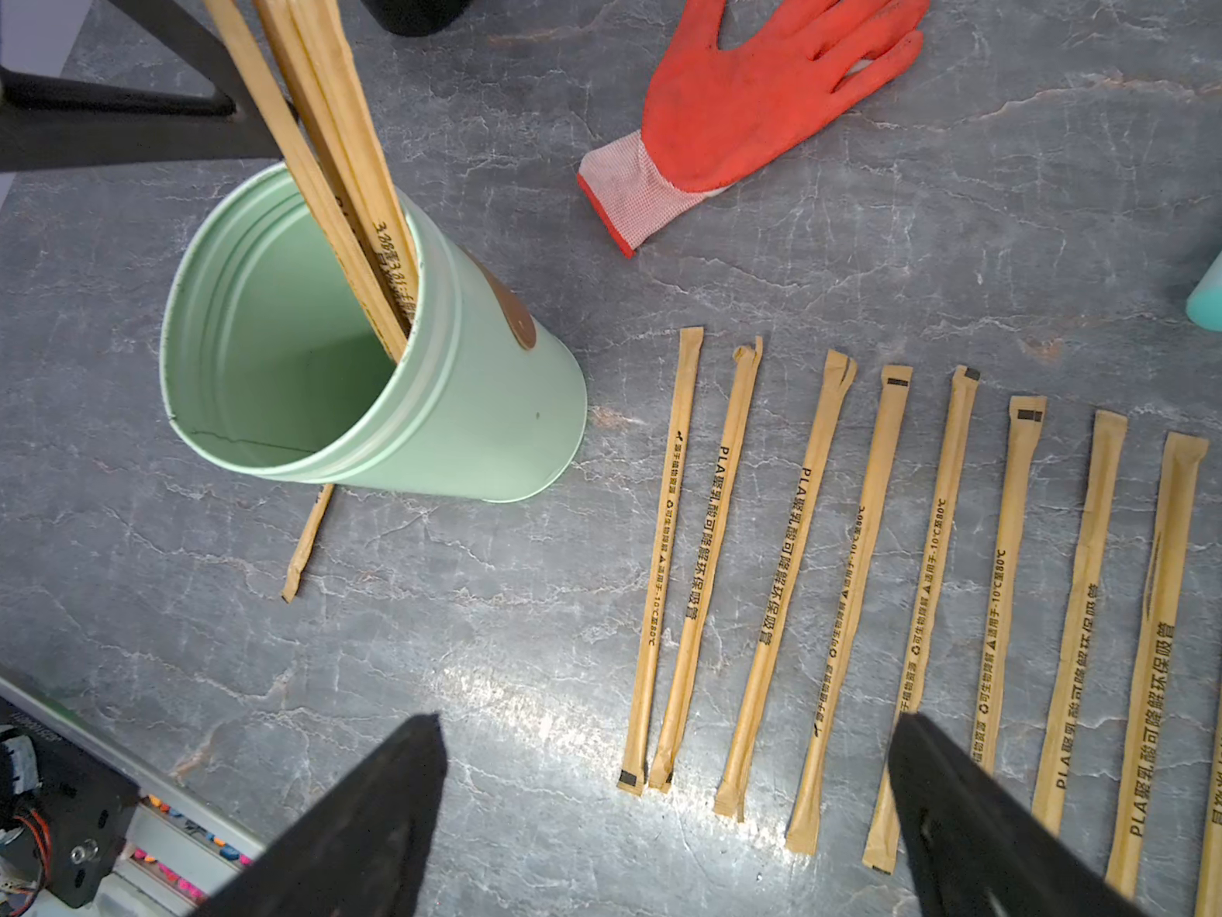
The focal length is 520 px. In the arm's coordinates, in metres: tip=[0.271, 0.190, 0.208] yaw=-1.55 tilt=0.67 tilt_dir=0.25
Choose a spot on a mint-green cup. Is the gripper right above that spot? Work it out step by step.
Mint-green cup: pixel (292, 402)
Going straight down, the gripper lands at: (727, 623)
Error right in the picture ≈ -0.165 m
Error up in the picture ≈ 0.088 m
Picture right, in the arm's axes = (cos(yaw), sin(yaw)) = (cos(-1.55), sin(-1.55)) = (0.021, -1.000)
Picture up, in the arm's axes = (-sin(yaw), cos(yaw)) = (1.000, 0.021)
Move = error right × picture right + error up × picture up = -0.165 × (0.021, -1.000) + 0.088 × (1.000, 0.021) = (0.085, 0.167) m
New position = tip + move = (0.271, 0.190) + (0.085, 0.167) = (0.356, 0.357) m
Distance to move = √(0.085² + 0.167²) = 0.187 m
Lined up (within 0.02 m)? 0.187 ≥ 0.02, so no
